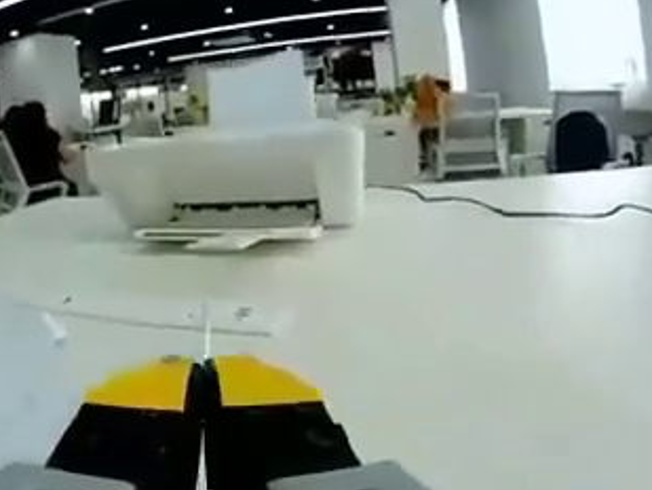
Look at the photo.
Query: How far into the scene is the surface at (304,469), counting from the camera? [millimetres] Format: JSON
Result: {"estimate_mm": 73}
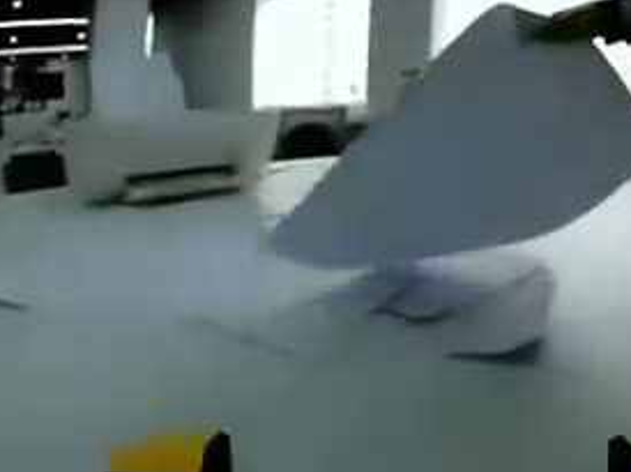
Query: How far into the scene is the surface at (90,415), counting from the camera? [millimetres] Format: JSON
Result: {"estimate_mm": 236}
